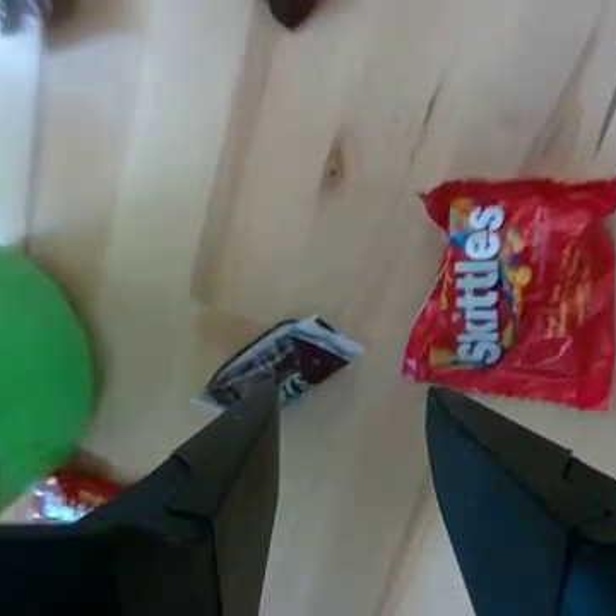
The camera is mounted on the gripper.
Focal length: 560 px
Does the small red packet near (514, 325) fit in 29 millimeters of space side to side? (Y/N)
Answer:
N
